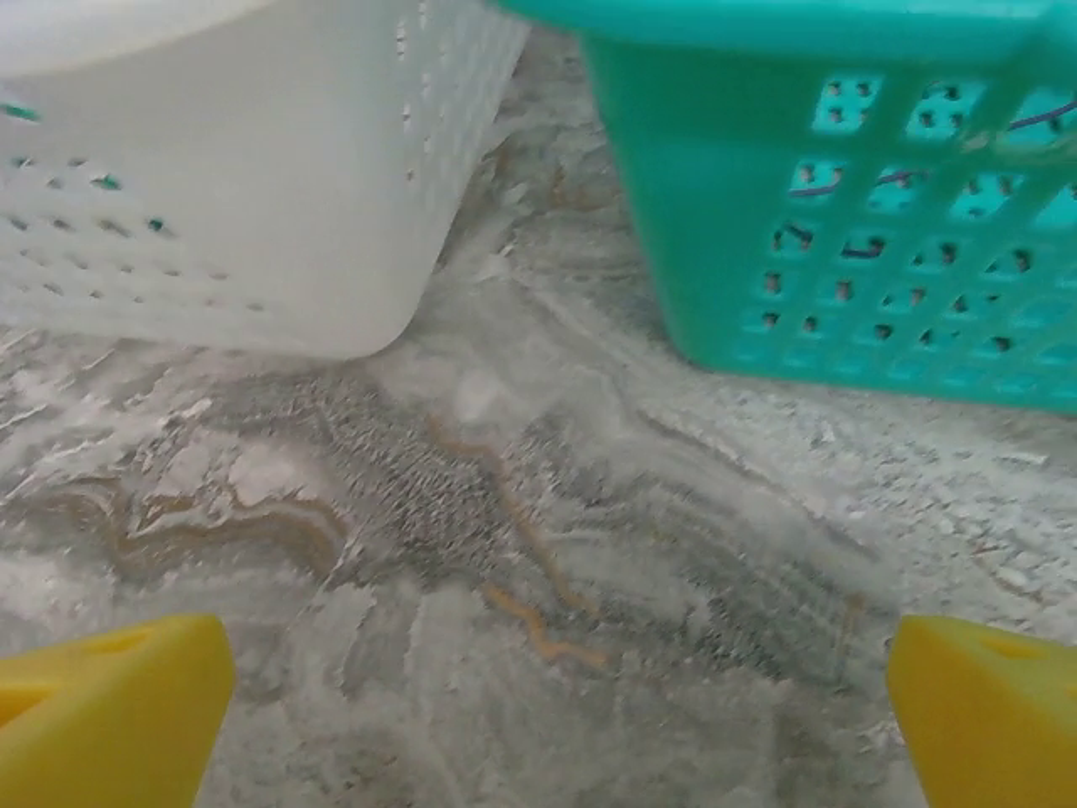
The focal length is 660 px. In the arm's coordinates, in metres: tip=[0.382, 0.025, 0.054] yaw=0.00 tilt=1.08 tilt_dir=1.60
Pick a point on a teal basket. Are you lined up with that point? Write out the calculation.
Teal basket: pixel (850, 169)
Where the gripper would land if lowered straight down: (569, 709)
Offset right in the image ≈ 0.042 m
Offset up in the image ≈ 0.049 m
Image right, in the arm's axes = (cos(yaw), sin(yaw)) = (cos(0.00), sin(0.00)) = (1.000, 0.000)
Image up, in the arm's axes = (-sin(yaw), cos(yaw)) = (0.000, 1.000)
Move = offset right * image right + offset up * image up = 0.042 * (1.000, 0.000) + 0.049 * (0.000, 1.000) = (0.042, 0.049) m
New position = tip + move = (0.382, 0.025) + (0.042, 0.049) = (0.424, 0.074) m
Length of the move = sqrt(0.042^2 + 0.049^2) = 0.065 m
Lined up (within 0.02 m)? 0.065 >= 0.02, so no
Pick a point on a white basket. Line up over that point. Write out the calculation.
White basket: pixel (233, 172)
Where the gripper would land if lowered straight down: (569, 709)
Offset right in the image ≈ -0.041 m
Offset up in the image ≈ 0.053 m
Image right, in the arm's axes = (cos(yaw), sin(yaw)) = (cos(0.00), sin(0.00)) = (1.000, 0.000)
Image up, in the arm's axes = (-sin(yaw), cos(yaw)) = (0.000, 1.000)
Move = offset right * image right + offset up * image up = -0.041 * (1.000, 0.000) + 0.053 * (0.000, 1.000) = (-0.041, 0.053) m
New position = tip + move = (0.382, 0.025) + (-0.041, 0.053) = (0.341, 0.078) m
Length of the move = sqrt((-0.041)^2 + 0.053^2) = 0.067 m
Lined up before the move (within 0.02 m)? 0.067 >= 0.02, so no
